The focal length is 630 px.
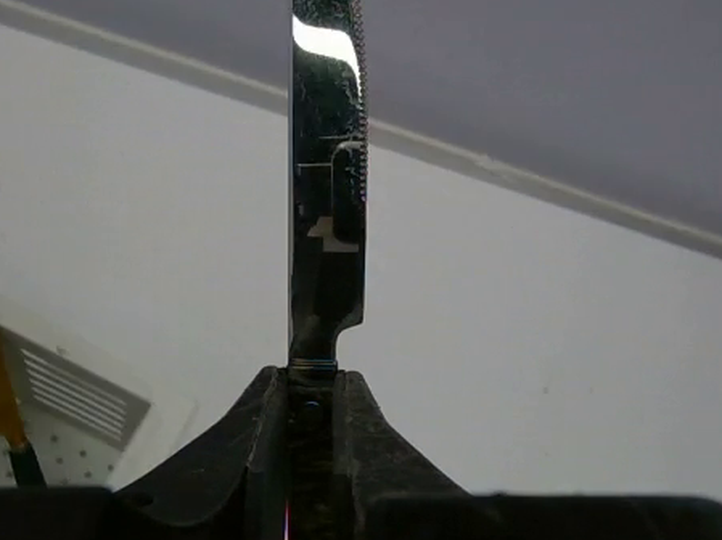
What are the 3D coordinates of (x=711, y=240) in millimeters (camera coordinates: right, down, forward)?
(371, -31, 680)

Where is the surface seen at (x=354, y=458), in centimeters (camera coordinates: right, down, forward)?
(-0.1, 2.7, 8.8)

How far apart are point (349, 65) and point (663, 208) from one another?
616mm

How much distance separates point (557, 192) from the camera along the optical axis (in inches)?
24.58

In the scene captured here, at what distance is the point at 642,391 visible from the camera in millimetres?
533

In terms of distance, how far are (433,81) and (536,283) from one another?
0.193 meters

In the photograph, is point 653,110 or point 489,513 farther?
point 653,110

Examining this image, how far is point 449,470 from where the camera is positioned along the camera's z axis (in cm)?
43.1

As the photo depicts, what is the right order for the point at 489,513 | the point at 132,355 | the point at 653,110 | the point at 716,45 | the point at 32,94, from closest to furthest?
the point at 489,513
the point at 132,355
the point at 32,94
the point at 716,45
the point at 653,110

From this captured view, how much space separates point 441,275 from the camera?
512mm

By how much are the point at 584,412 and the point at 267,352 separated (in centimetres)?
26.0

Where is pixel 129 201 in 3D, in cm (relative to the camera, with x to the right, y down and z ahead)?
(-16.3, -4.8, 43.9)

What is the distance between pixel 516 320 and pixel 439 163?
0.163m

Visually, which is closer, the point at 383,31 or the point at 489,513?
the point at 489,513

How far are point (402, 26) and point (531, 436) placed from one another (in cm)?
32.9

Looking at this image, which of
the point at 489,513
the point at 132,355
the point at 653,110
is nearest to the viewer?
the point at 489,513

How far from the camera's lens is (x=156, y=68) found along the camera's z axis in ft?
1.688

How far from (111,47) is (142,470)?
39.0 centimetres

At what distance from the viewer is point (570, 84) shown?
0.538 metres

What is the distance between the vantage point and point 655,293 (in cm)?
59.9

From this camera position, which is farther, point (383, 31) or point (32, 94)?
point (383, 31)

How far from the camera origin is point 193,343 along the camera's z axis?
407mm

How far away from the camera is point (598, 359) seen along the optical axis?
53.3 centimetres
